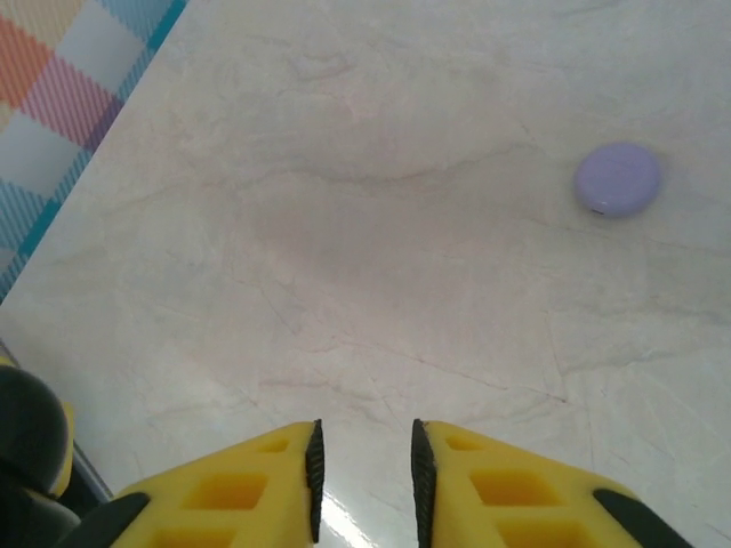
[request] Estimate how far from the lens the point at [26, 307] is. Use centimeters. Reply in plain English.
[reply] The distance between the lens and the point at [26, 307] is 55.7 centimeters.
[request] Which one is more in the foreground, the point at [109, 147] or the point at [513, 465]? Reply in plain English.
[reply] Between the point at [109, 147] and the point at [513, 465], the one that comes first in depth is the point at [513, 465].
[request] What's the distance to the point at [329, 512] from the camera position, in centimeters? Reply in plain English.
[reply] The estimated depth of the point at [329, 512] from the camera is 32.1 centimeters.
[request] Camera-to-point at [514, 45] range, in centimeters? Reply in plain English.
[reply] The camera's distance to the point at [514, 45] comes out to 37.0 centimeters.
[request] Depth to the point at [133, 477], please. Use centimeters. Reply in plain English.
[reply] As far as I can tell, the point at [133, 477] is 40.6 centimeters from the camera.
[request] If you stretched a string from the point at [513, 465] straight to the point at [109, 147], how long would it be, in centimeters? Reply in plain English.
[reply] The segment joining the point at [513, 465] and the point at [109, 147] has a length of 65.4 centimeters.
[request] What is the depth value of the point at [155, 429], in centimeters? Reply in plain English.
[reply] The estimated depth of the point at [155, 429] from the camera is 41.1 centimeters.
